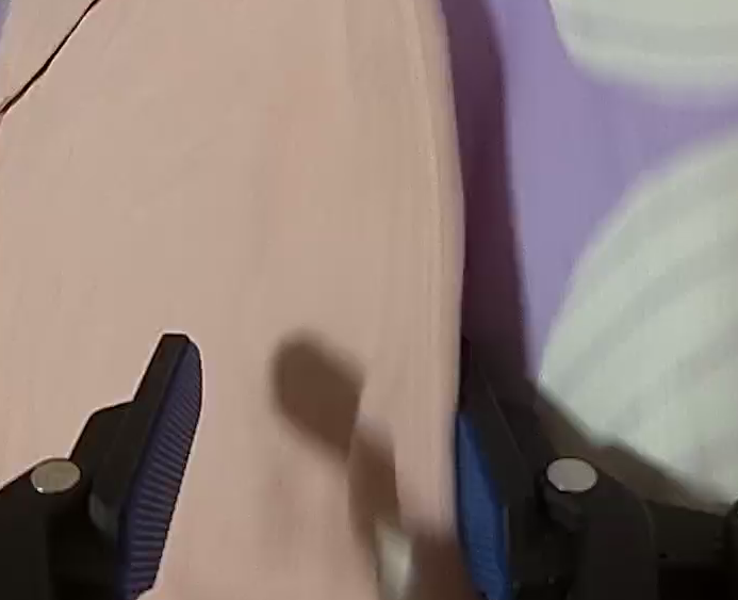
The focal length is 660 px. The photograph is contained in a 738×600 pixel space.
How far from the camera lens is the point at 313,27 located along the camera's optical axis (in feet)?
0.521

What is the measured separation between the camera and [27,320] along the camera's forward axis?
10.43 inches

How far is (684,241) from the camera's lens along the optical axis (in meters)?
0.089

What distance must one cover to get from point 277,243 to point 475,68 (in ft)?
0.203

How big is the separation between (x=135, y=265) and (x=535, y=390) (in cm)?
14.2

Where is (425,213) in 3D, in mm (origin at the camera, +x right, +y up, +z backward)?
(10, 15, -113)

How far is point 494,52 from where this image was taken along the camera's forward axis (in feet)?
0.388

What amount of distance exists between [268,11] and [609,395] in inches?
5.63

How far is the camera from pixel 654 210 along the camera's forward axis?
0.093 meters

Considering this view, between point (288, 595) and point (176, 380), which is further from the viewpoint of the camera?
point (288, 595)

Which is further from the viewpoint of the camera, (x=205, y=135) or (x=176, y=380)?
(x=205, y=135)

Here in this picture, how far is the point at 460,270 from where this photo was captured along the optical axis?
0.108m

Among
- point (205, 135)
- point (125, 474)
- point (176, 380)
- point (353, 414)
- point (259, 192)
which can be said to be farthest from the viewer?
point (205, 135)

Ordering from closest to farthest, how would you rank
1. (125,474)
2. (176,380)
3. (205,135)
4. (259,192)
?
(125,474)
(176,380)
(259,192)
(205,135)

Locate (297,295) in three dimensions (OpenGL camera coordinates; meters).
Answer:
(-0.016, 0.001, -0.145)

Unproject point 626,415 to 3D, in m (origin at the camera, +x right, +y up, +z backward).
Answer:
(0.038, -0.018, -0.091)

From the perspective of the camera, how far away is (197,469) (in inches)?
6.25

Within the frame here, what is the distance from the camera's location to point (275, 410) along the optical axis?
143 mm

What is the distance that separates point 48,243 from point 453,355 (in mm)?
222

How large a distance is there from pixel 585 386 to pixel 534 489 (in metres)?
0.022

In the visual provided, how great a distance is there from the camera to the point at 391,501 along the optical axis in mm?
116

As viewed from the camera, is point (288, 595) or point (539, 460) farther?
point (288, 595)

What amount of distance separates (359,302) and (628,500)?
69mm
